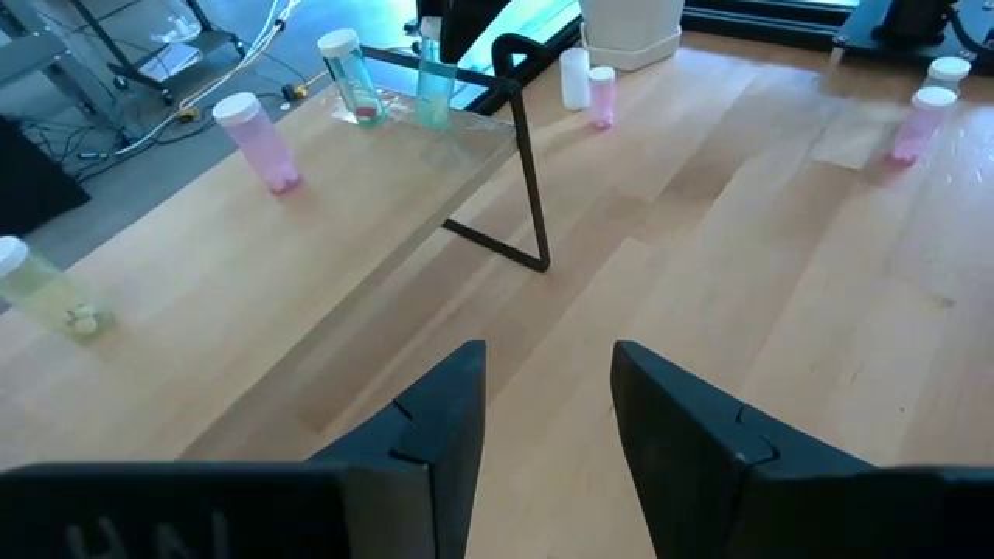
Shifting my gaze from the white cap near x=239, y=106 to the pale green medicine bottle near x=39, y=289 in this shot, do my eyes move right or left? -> Left
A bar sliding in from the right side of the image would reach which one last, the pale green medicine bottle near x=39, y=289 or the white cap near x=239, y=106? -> The pale green medicine bottle
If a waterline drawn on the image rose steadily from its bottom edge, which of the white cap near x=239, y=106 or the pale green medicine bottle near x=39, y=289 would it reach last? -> The white cap
